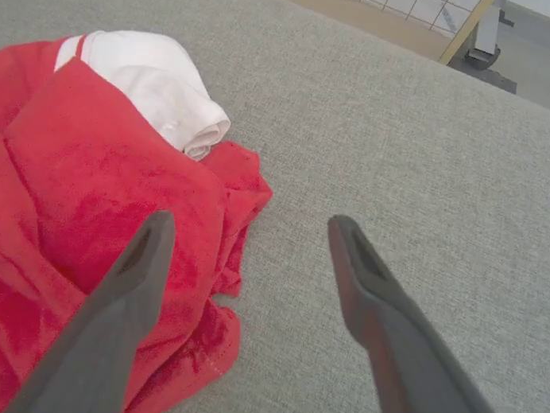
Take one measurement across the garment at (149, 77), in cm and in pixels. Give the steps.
Physical span ≈ 9.9 cm
Edges: (86, 35), (228, 129)
Apparent span = √((228 − 86)² + (129 − 35)²) = 170 px
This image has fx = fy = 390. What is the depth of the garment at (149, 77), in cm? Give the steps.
Depth = focal length × physical span ÷ apparent span = 390 × 9.9 ÷ 170 = 22.7 cm
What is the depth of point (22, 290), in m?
0.118
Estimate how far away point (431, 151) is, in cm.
25.4
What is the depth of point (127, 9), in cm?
28.6
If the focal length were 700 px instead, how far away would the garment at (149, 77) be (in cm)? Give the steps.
Depth = focal length × physical span ÷ apparent span = 700 × 9.9 ÷ 170 = 40.8 cm
